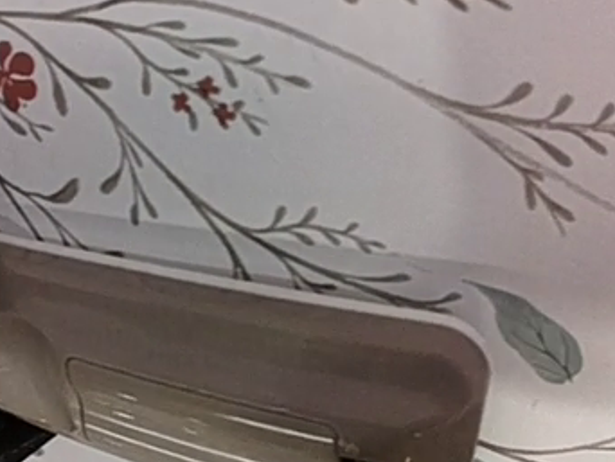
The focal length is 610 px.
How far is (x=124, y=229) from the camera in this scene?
4.83 inches

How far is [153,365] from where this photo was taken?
106mm

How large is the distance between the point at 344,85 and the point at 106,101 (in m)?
0.047

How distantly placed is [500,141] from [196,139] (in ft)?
0.173

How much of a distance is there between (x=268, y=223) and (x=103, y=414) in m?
0.051

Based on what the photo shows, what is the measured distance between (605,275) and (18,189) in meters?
0.122

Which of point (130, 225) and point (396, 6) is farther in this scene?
point (130, 225)

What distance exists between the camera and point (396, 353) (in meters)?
0.095

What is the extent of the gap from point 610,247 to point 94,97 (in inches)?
3.83

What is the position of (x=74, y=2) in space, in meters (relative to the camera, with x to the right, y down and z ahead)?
(-0.044, -0.043, 0.105)

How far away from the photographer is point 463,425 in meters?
0.092

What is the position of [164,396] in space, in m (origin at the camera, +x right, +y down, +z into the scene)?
(-0.026, 0.030, 0.106)

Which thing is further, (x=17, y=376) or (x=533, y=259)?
(x=17, y=376)

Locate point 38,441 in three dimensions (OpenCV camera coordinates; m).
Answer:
(-0.071, 0.056, 0.146)

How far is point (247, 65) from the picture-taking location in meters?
0.100

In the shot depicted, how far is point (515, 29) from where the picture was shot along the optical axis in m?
0.084

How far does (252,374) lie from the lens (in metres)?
0.100

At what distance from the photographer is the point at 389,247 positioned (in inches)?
4.15

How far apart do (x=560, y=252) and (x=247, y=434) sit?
6.1 cm

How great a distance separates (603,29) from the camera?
0.079 meters
